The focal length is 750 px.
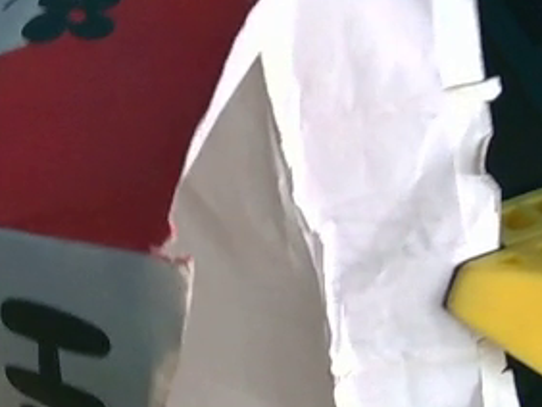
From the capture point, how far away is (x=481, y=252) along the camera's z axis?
20.8cm

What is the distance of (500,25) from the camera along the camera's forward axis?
65.9cm

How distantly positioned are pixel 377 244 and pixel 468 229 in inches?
0.90

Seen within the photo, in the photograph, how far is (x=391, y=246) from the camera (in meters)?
0.202

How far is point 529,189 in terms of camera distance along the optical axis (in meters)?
0.244

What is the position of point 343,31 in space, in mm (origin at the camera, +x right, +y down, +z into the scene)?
(16, -39, 174)

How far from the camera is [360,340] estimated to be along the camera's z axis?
212mm

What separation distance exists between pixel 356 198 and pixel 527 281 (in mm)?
49

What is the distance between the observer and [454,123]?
189 mm

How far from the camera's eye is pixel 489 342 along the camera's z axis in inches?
8.66

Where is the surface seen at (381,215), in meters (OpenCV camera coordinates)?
(0.027, 0.003, 0.197)

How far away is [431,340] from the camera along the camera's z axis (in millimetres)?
216

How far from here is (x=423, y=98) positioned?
7.26 inches

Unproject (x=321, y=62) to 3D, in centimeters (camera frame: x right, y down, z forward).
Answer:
(1.1, -3.3, 17.7)
